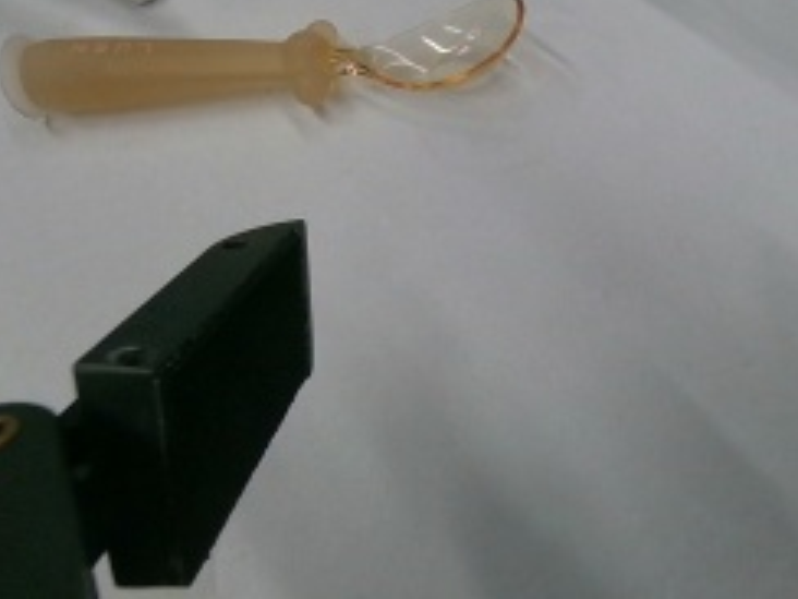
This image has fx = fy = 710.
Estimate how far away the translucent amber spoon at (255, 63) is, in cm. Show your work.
Real size ~ 12.8 cm
Opposite edges: (5, 86), (513, 41)
Apparent size = sqrt((513 - 5)**2 + (86 - 41)**2) = 510 px
Depth = focal length * real size / apparent size = 710 * 12.8 / 510 = 17.8 cm
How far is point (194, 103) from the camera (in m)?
0.185
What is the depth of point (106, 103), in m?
0.177
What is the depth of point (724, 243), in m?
0.148
